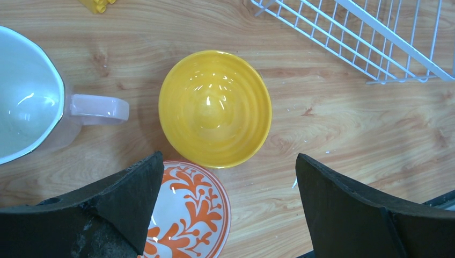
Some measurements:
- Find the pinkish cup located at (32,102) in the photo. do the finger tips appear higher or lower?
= lower
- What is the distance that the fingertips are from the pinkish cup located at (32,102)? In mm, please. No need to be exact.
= 204
